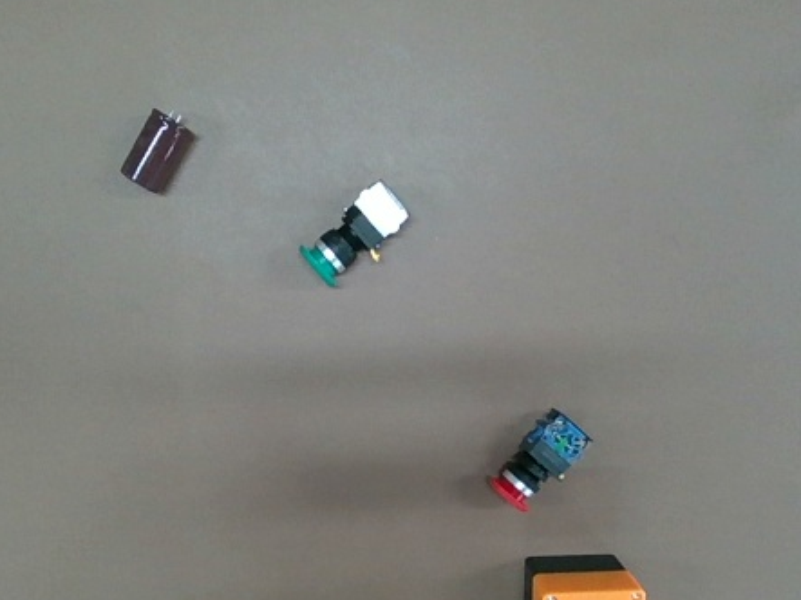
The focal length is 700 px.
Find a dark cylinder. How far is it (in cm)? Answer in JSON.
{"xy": [158, 152], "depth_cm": 48.6}
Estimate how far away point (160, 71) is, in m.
0.50
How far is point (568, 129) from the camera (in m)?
0.51
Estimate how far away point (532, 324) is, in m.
0.54
